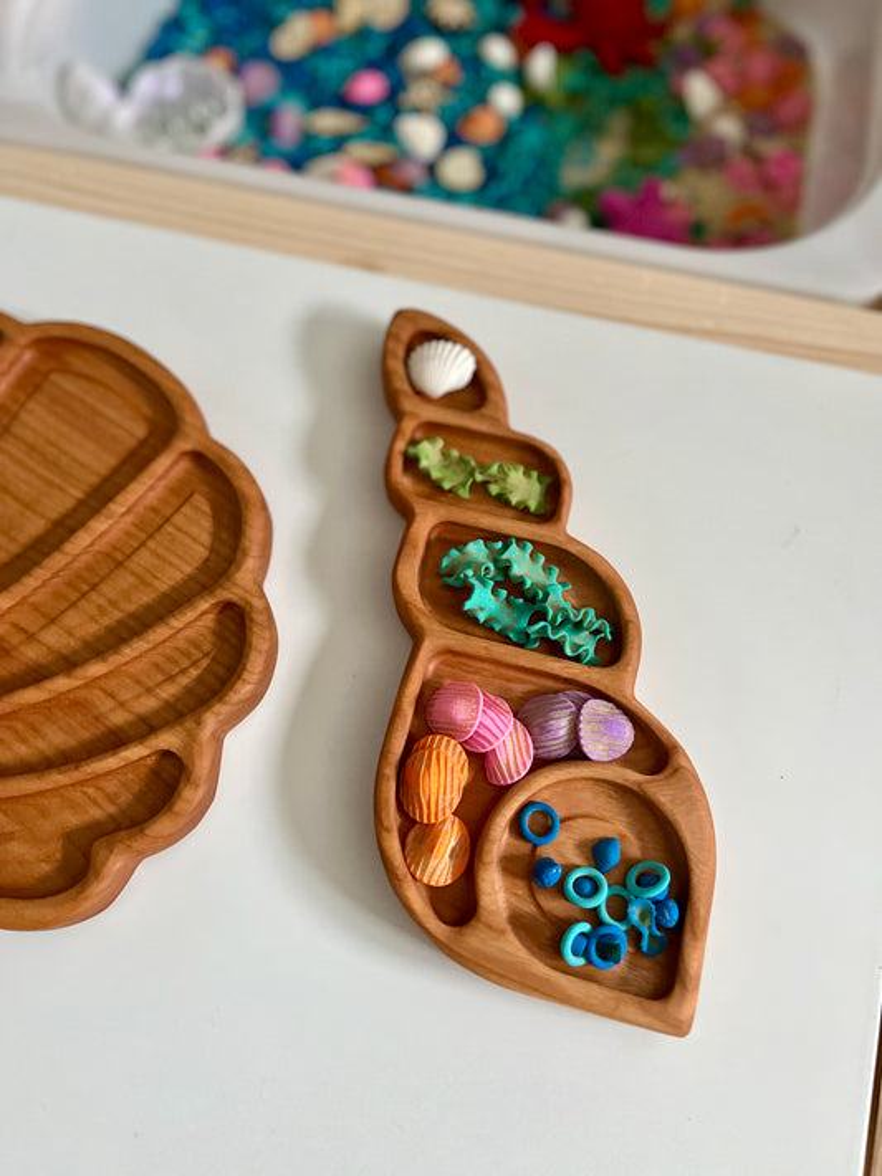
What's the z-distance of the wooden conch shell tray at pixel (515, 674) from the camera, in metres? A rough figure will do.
Approx. 0.56 m.

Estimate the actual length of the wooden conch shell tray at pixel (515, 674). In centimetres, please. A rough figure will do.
Approx. 25 cm.

